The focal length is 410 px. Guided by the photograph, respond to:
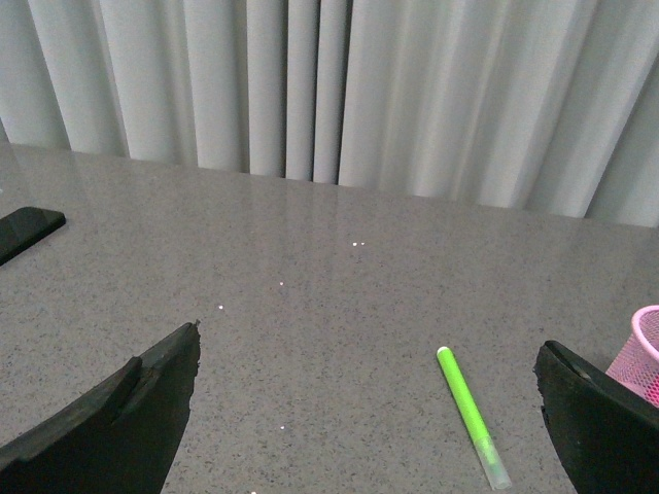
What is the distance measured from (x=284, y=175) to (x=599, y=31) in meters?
0.528

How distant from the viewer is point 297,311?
0.443 m

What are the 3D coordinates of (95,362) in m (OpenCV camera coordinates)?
(-0.211, 0.099, 0.369)

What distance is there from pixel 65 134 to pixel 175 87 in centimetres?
27.2

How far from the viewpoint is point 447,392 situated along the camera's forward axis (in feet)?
1.184

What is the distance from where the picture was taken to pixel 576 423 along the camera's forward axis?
0.086m

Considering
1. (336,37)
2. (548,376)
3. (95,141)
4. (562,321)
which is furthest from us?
(95,141)

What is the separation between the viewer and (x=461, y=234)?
1.979ft

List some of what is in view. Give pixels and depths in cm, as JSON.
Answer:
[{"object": "green marker", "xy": [472, 414], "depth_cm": 32.9}, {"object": "cup", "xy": [640, 356], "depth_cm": 31.4}]

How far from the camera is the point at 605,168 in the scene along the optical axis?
0.689 m

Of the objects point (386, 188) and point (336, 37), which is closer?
point (336, 37)

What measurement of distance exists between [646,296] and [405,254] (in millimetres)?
293

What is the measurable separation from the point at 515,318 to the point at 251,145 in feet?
1.666

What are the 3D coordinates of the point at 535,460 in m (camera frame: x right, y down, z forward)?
(0.157, 0.158, 0.310)

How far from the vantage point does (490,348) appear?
41.1 cm

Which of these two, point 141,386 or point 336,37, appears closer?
point 141,386

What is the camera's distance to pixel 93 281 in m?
0.467

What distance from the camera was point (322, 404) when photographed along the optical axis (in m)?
0.346
